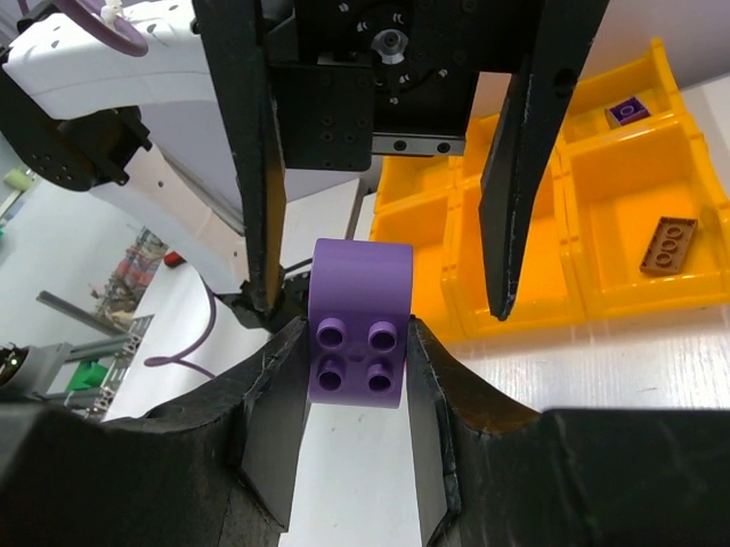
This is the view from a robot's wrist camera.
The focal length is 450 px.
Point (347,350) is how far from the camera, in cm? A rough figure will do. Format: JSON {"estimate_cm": 14}
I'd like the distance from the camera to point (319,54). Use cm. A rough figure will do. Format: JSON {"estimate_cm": 17}
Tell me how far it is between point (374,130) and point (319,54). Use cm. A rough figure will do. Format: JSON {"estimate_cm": 4}
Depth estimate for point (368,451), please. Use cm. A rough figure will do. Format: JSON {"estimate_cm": 49}
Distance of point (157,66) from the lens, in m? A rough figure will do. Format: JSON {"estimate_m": 0.29}
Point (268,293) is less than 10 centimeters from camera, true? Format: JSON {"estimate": false}
